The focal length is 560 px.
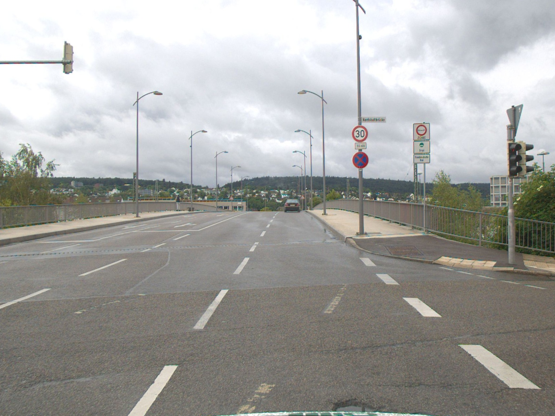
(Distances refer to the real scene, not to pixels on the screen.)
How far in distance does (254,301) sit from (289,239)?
12327 millimetres

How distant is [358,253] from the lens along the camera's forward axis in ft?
52.5

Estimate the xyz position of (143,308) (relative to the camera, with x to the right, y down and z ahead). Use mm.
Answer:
(-1964, 1395, 8304)

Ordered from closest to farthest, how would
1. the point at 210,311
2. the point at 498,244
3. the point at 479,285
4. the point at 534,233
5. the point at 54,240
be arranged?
the point at 210,311 → the point at 479,285 → the point at 534,233 → the point at 498,244 → the point at 54,240

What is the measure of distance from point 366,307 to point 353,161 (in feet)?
39.7

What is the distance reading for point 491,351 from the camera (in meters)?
5.82

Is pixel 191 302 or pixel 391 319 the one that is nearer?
pixel 391 319

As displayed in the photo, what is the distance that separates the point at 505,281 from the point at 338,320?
6021mm

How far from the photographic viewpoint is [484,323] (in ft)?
23.9

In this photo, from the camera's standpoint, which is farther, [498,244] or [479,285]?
[498,244]

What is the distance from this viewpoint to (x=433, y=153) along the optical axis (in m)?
19.9

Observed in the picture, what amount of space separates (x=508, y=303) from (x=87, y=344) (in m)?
6.31

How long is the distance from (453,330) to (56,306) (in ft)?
18.7

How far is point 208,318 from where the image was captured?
764 centimetres

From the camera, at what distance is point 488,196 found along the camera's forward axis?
38.6 m

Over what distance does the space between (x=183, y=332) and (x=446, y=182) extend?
34.5 meters

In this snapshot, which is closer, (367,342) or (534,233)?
(367,342)

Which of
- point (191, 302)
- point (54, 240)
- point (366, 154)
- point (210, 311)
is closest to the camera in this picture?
point (210, 311)

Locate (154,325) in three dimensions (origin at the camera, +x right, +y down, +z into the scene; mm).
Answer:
(-1534, 1403, 7110)

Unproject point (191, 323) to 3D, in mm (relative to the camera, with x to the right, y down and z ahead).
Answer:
(-1100, 1409, 7243)

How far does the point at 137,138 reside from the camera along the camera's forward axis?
133 ft

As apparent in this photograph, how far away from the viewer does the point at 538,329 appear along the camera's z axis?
6985mm

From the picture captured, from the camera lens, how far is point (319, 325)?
7176mm
